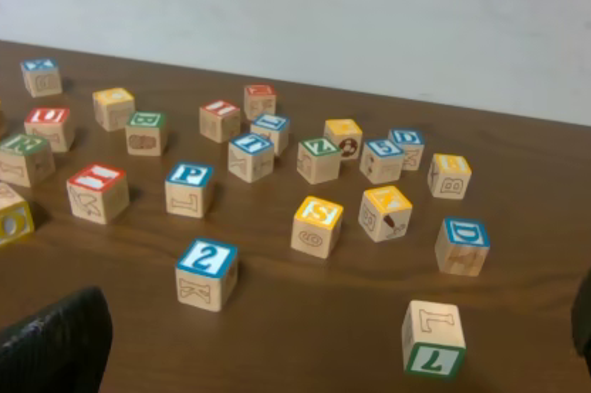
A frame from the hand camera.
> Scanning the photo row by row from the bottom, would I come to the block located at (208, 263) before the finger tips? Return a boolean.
False
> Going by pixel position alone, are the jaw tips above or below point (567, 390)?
Above
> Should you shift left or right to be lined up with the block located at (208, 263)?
Left
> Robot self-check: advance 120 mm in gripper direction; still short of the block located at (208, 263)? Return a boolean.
True
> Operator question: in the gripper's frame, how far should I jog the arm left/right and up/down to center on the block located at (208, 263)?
Left: 81 mm, down: 104 mm
